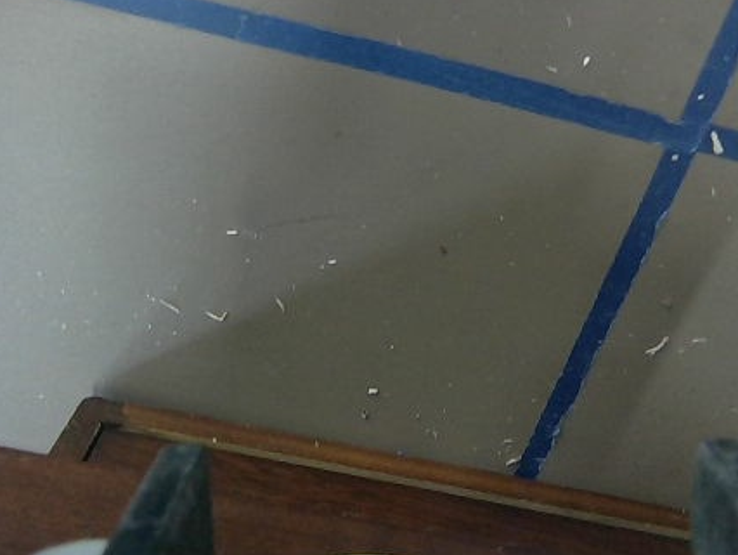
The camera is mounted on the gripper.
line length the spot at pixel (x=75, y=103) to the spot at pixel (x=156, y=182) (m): 0.04
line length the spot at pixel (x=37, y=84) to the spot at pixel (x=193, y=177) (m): 0.06
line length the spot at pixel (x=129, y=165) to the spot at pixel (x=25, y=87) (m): 0.04
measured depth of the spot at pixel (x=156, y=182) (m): 0.28
